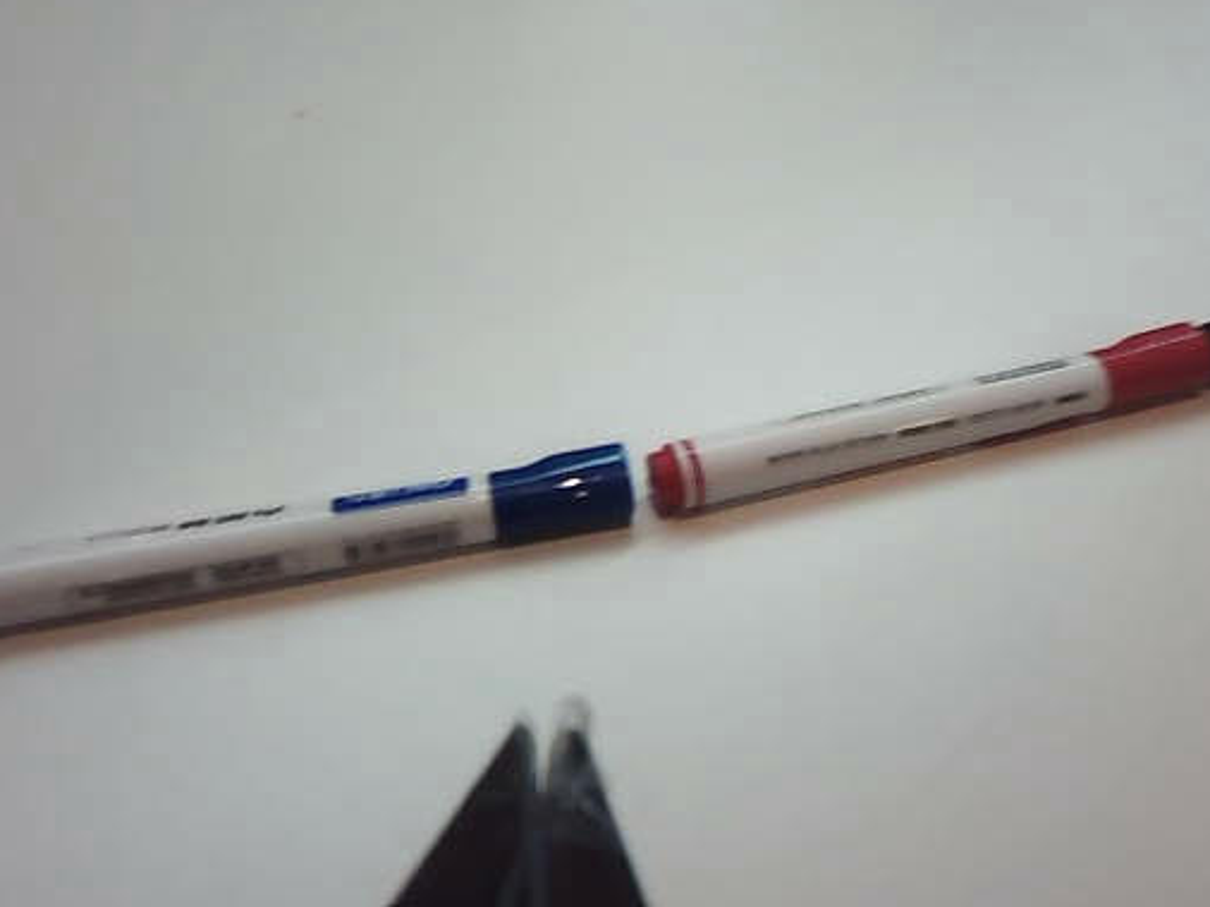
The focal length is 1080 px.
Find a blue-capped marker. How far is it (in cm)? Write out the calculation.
Pixel: (567, 494)
Edge pixels: (268, 505), (281, 585)
Span in the image = √((281 − 268)² + (585 − 505)²) = 81 px
Real span ≈ 1.7 cm
Depth = focal length × real span / span in the image = 1080 × 1.7 / 81 = 22.7 cm
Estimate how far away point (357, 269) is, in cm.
30.5
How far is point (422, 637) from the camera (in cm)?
22.1
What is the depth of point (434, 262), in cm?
30.8
